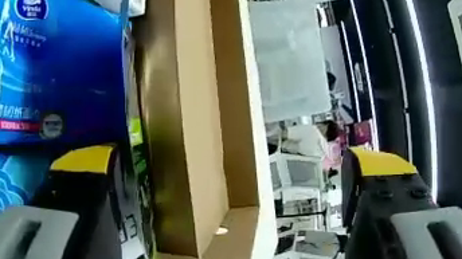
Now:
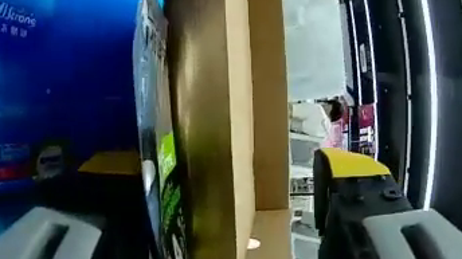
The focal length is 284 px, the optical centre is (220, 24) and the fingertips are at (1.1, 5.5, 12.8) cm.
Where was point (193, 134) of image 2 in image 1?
[152, 123]
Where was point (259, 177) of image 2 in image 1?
[230, 178]
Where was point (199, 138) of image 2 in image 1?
[157, 127]
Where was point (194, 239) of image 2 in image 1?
[158, 213]
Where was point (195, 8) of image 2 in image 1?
[154, 31]
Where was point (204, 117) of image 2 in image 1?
[161, 111]
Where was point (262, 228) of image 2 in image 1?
[233, 220]
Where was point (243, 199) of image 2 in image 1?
[209, 192]
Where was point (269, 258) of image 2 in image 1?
[234, 240]
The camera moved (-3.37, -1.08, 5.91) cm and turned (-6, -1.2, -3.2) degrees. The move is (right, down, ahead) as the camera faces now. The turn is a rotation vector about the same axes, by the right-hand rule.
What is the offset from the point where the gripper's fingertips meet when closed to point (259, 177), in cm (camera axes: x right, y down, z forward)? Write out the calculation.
In image 1: (230, 178)
Lens distortion: large, but it mostly cancels out here
With the camera's turn undone = (230, 178) rotated by (6, 1.2, 3.2) degrees = (228, 142)
Shift in y = 142 - 177 = -35 px
Pixels from centre = 142 - 24 = 118 px
Depth = (focal length * move down - pixels from centre * move ahead) / shift = (284 * (-1.08) - 118 * 5.91) / (-35) = (-306.72 - 697.38) / (-35) = -1004.1 / (-35) = 28.7 cm
Right of the camera: about 4.5 cm
Down from the camera: about 17.5 cm
Offset = (right, down, depth) - fingertips = (4.5, 17.5, 28.7) - (1.1, 5.5, 12.8) = (3.4, 12.0, 15.9) cm
Would closing now pinch that exact spot? no
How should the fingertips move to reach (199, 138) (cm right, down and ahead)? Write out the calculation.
In image 1: (157, 127)
Lens distortion: small
With the camera's turn undone = (157, 127) rotated by (6, 1.2, 3.2) degrees = (160, 91)
Shift in y = 91 - 138 = -47 px
Pixels from centre = 91 - 24 = 67 px
Depth = (focal length * move down - pixels from centre * move ahead) / shift = (284 * (-1.08) - 67 * 5.91) / (-47) = (-306.72 - 395.97) / (-47) = -702.69 / (-47) = 15.0 cm
Right of the camera: about -1.2 cm
Down from the camera: about 6.4 cm
Offset = (right, down, depth) - fingertips = (-1.2, 6.4, 15.0) - (1.1, 5.5, 12.8) = (-2.3, 0.9, 2.2) cm
Would closing now pinch that exact spot? no
